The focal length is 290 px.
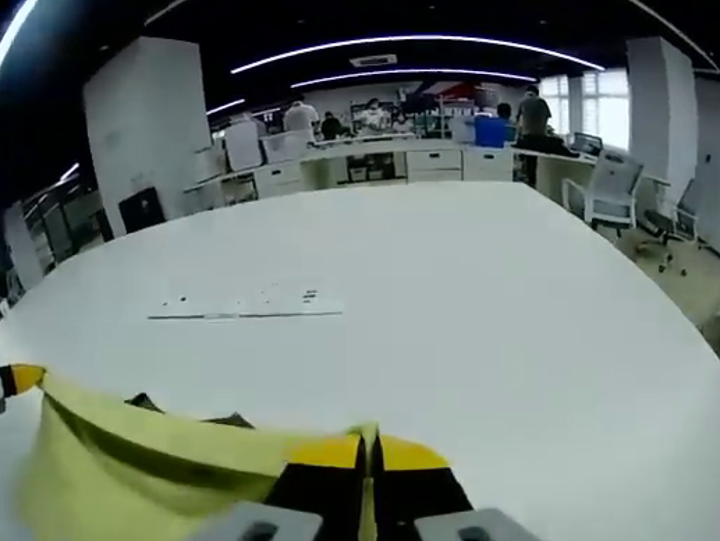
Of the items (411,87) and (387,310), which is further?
(411,87)

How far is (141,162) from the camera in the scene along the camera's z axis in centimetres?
201.7

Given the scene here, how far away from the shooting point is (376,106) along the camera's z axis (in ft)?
17.44

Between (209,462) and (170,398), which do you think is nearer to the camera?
(209,462)

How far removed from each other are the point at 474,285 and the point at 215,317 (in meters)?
0.31

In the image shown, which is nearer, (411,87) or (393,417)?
(393,417)

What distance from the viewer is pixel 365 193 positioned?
0.78 metres

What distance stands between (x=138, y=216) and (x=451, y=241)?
2.70 meters

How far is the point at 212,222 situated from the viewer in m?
0.77

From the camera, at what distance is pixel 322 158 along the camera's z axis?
2.06m

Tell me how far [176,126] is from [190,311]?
299.9 cm

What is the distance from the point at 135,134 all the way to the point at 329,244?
2767 millimetres

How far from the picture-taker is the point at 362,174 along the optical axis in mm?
4543

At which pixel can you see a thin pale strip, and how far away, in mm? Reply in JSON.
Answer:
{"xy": [249, 306], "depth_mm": 334}

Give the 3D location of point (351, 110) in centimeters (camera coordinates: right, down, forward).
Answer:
(-17.4, -327.6, 538.3)

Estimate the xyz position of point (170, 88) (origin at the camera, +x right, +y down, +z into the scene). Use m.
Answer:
(-1.934, -1.947, 2.138)

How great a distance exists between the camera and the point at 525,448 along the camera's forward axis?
0.14 meters

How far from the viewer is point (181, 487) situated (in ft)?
0.40

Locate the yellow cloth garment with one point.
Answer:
[166, 473]
